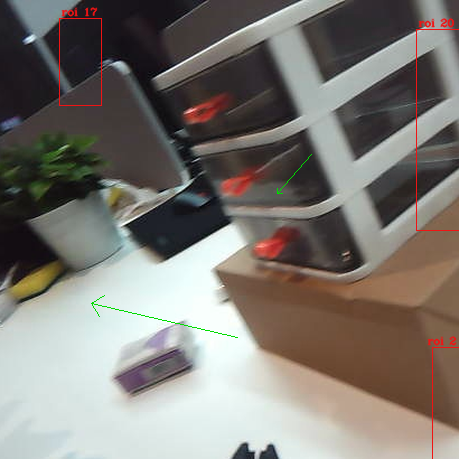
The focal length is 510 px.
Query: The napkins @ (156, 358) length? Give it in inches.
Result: 3
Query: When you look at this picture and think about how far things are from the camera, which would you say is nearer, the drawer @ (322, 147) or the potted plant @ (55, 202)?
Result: drawer
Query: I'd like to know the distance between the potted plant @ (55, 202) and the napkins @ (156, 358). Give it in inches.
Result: 24
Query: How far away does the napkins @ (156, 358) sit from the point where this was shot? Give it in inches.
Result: 19
